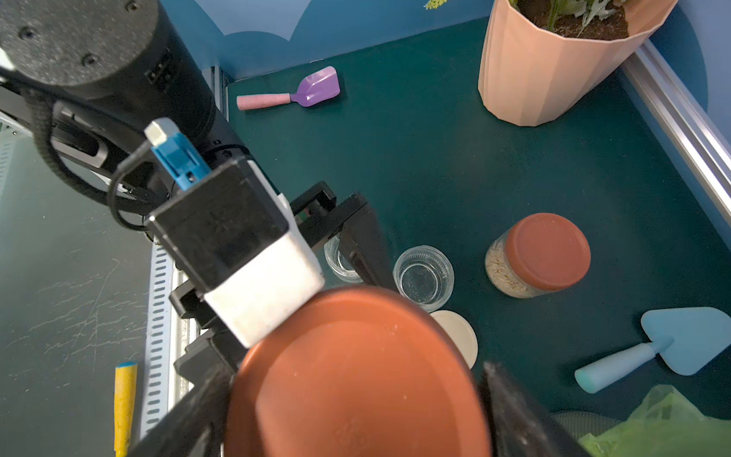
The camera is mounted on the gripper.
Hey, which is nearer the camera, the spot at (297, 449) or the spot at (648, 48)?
The spot at (297, 449).
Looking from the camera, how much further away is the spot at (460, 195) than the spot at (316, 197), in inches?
Roughly 12.8 inches.
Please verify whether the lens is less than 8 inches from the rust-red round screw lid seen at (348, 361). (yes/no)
Yes.
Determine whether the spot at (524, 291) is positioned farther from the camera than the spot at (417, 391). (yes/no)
Yes.
